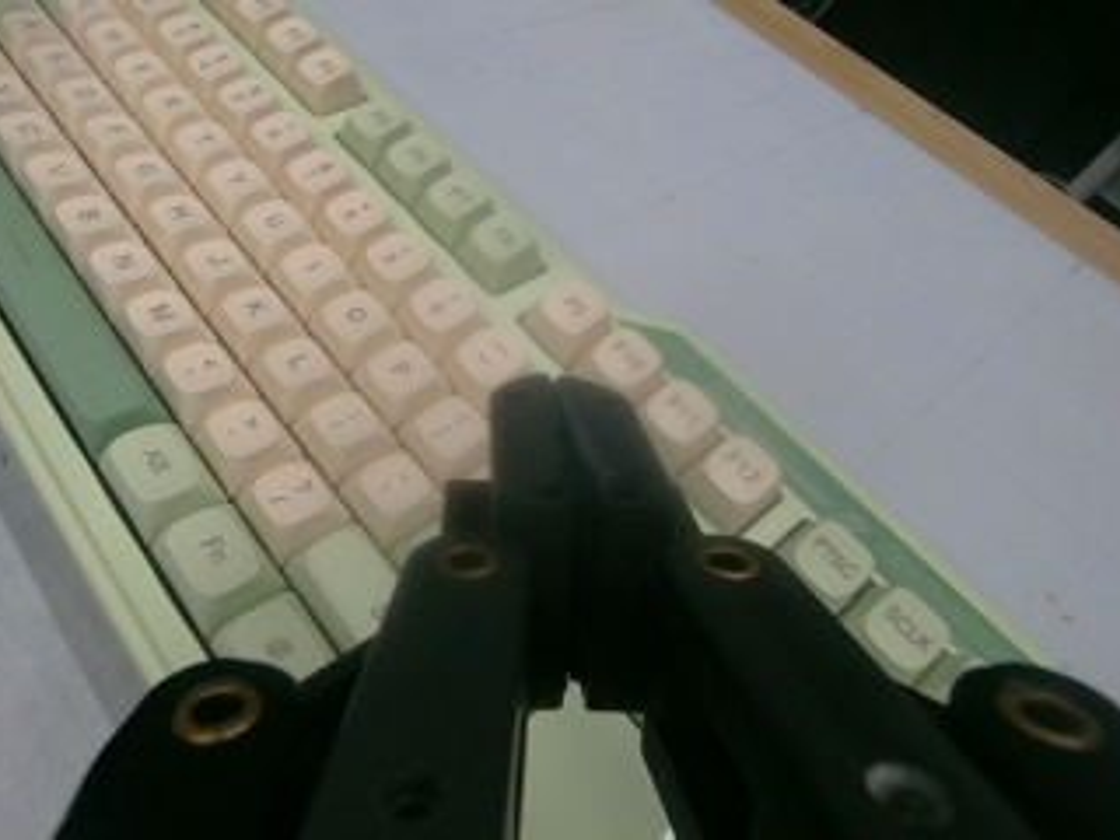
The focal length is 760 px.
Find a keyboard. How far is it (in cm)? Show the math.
Location: (250, 288)
Opposite edges: (128, 653), (516, 207)
Size in pixels = √((516 - 128)² + (653 - 207)²) = 591 px
Actual size ≈ 14.3 cm
Depth = focal length × actual size / size in pixels = 760 × 14.3 / 591 = 18.4 cm
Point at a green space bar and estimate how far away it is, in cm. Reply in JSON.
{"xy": [103, 393], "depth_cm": 16.0}
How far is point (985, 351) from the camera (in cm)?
27.9
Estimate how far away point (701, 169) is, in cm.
31.1
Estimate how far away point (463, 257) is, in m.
0.202
